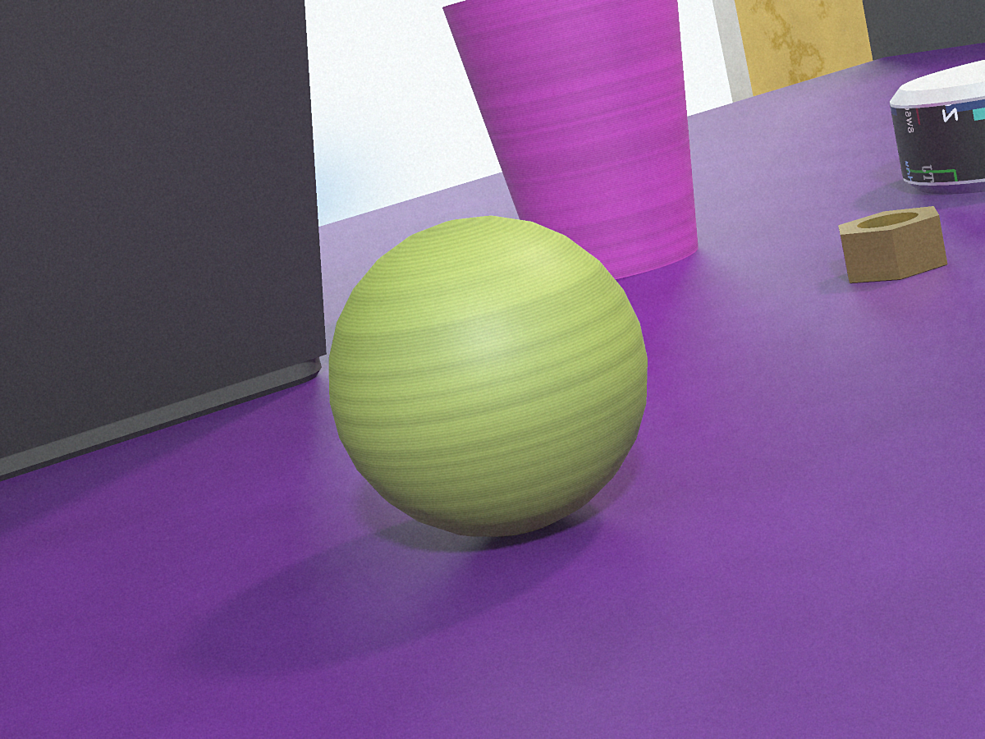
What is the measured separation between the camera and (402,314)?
24.5 centimetres

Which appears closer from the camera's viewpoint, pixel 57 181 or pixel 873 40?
pixel 57 181

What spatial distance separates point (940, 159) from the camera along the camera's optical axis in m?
0.489

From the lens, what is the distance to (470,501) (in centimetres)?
24.8

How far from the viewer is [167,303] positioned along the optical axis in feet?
1.328

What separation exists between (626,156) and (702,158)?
0.292 m

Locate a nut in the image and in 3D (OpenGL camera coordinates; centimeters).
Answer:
(893, 245), at (10.4, 3.2, -39.0)

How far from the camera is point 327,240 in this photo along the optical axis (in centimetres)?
80.0

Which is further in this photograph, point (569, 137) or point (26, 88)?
point (569, 137)

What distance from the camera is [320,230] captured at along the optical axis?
857 millimetres

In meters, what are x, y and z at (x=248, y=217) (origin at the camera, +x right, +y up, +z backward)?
(-0.065, 0.041, -0.400)

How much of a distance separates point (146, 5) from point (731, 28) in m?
5.438

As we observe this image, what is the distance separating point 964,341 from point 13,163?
22.2 centimetres

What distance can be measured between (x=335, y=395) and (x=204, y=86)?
0.140 m

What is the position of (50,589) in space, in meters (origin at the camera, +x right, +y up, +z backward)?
(-0.089, -0.045, -0.304)

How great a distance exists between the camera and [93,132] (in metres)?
0.361

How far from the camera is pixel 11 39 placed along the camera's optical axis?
1.104 feet

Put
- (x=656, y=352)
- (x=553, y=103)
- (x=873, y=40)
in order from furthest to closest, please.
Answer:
(x=873, y=40), (x=553, y=103), (x=656, y=352)
